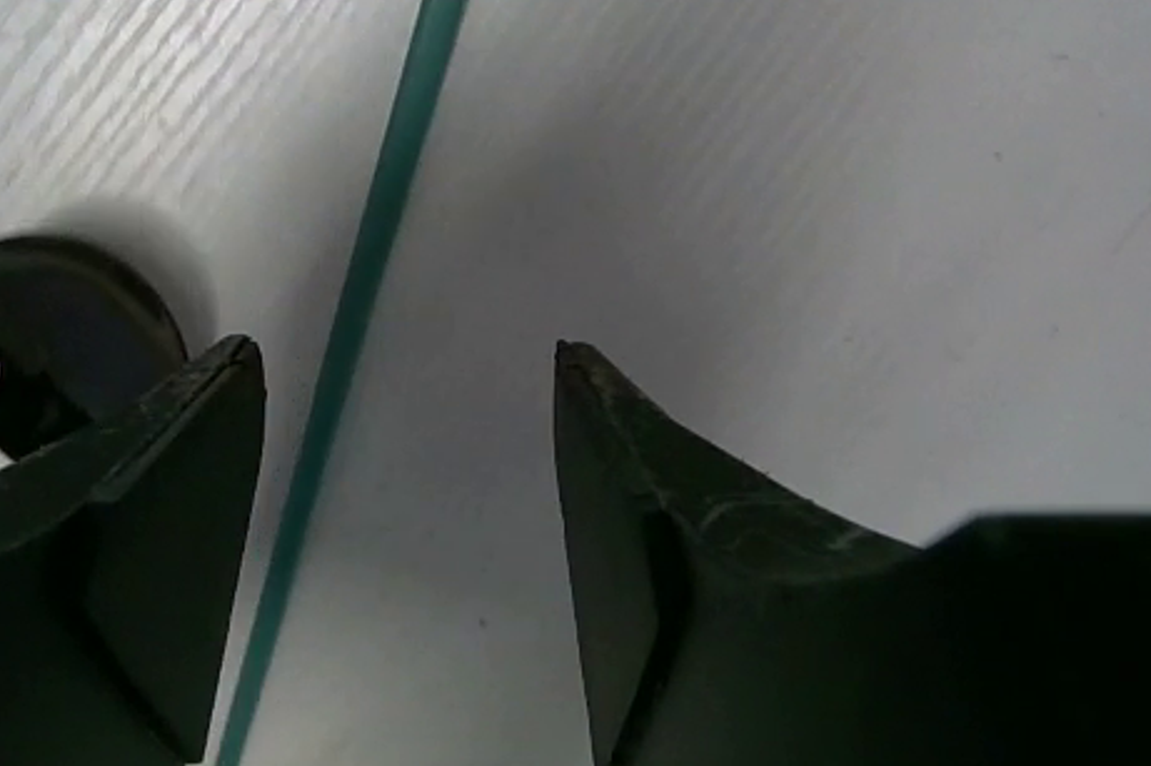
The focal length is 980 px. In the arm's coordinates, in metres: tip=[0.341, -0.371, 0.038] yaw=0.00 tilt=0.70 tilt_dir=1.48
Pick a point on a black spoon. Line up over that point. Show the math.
Black spoon: pixel (56, 335)
Spot straight below the gripper: (401, 323)
Offset right in the picture ≈ -0.053 m
Offset up in the picture ≈ 0.004 m
Picture right, in the arm's axes = (cos(yaw), sin(yaw)) = (cos(0.00), sin(0.00)) = (1.000, 0.000)
Picture up, in the arm's axes = (-sin(yaw), cos(yaw)) = (0.000, 1.000)
Move = offset right × picture right + offset up × picture up = -0.053 × (1.000, 0.000) + 0.004 × (0.000, 1.000) = (-0.053, 0.004) m
New position = tip + move = (0.341, -0.371) + (-0.053, 0.004) = (0.288, -0.367) m
Distance to move = √((-0.053)² + 0.004²) = 0.053 m
Lined up before moving (within 0.02 m)? 0.053 ≥ 0.02, so no
